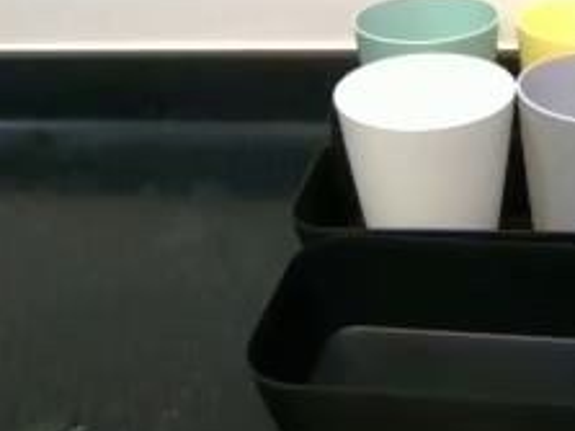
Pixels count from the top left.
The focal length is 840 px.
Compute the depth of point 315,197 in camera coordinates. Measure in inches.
15

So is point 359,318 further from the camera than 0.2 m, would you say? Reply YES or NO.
YES

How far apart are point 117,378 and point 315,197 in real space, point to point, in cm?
11

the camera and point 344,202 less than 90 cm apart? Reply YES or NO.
YES

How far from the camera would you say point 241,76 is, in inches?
21

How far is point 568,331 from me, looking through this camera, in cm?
33

